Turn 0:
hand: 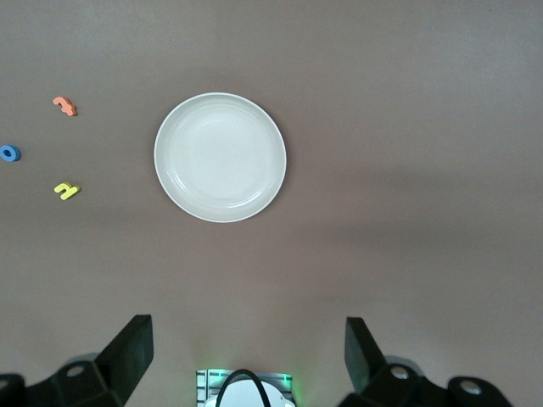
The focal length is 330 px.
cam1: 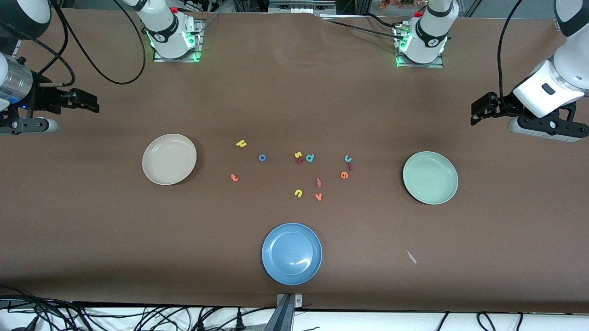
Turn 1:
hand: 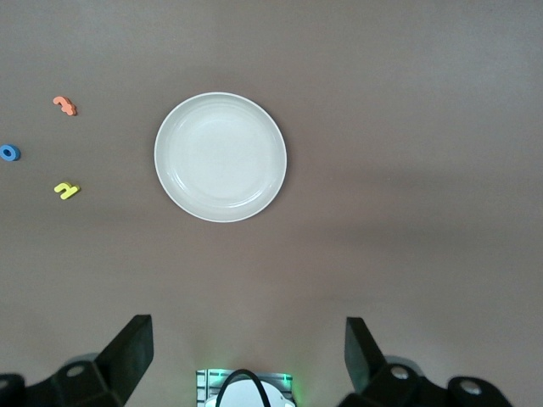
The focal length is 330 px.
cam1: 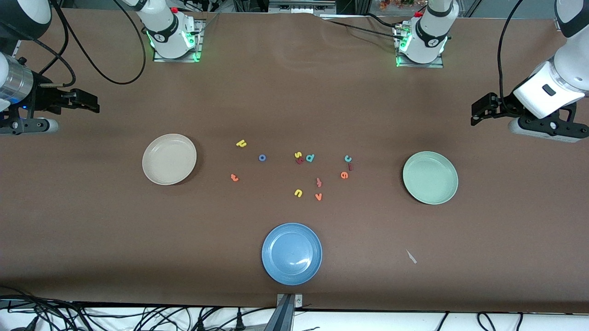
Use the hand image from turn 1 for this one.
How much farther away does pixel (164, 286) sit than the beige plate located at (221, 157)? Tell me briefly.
9 cm behind.
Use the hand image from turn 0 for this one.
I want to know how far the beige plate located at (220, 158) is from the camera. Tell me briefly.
Estimated at 51 cm.
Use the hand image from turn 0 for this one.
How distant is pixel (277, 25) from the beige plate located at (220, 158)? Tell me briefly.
Roughly 21 cm.
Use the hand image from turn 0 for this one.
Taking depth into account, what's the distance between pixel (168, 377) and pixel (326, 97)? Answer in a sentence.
That's roughly 62 cm.
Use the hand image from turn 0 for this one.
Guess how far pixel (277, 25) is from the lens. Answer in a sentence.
Pixel (277, 25) sits about 45 cm away.
